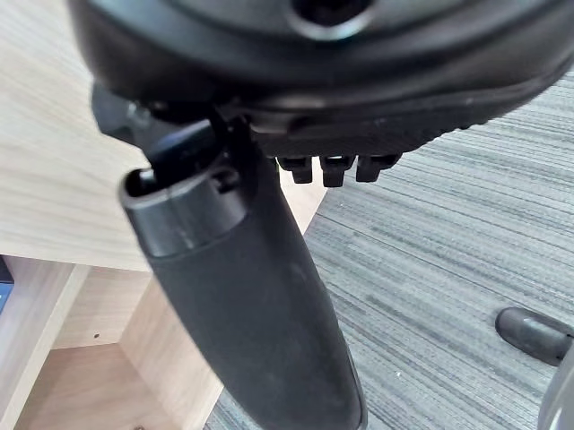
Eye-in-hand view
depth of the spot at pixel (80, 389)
about 61.7 centimeters

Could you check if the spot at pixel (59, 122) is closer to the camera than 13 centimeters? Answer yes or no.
no

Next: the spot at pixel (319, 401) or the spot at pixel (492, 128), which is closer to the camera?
the spot at pixel (319, 401)

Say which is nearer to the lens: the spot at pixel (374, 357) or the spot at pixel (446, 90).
the spot at pixel (446, 90)

